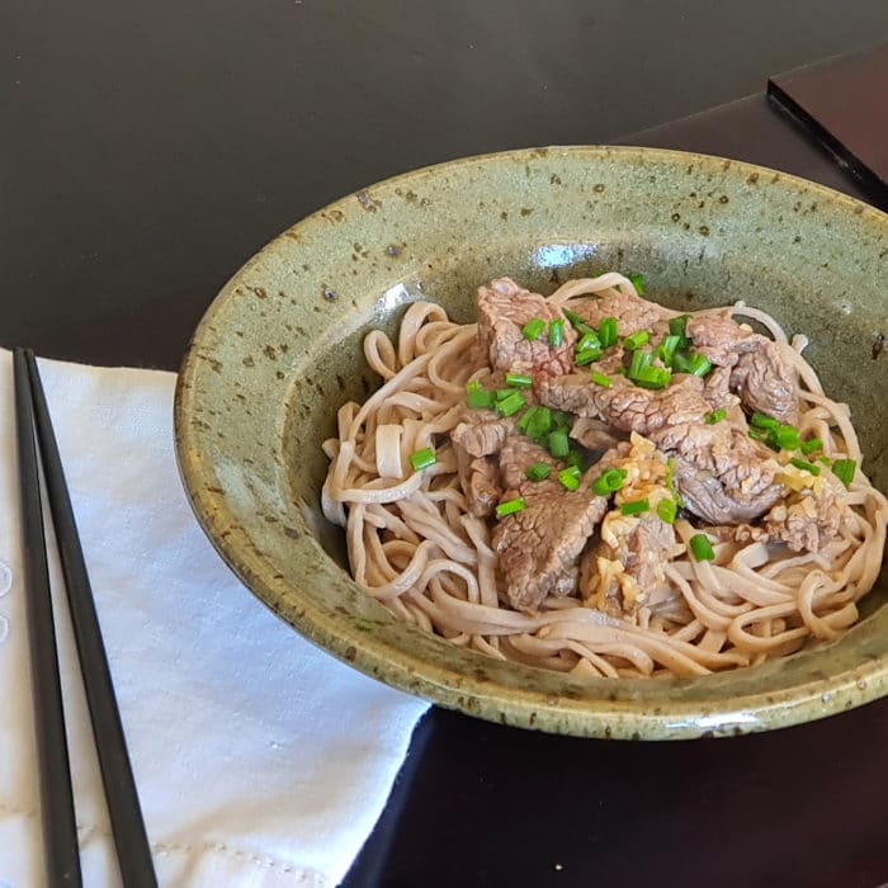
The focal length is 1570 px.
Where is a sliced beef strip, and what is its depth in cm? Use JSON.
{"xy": [681, 433], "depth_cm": 47.2}
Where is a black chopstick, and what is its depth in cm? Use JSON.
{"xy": [43, 653], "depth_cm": 44.1}
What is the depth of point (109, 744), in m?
0.418
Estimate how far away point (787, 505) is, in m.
0.476
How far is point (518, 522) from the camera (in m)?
0.472
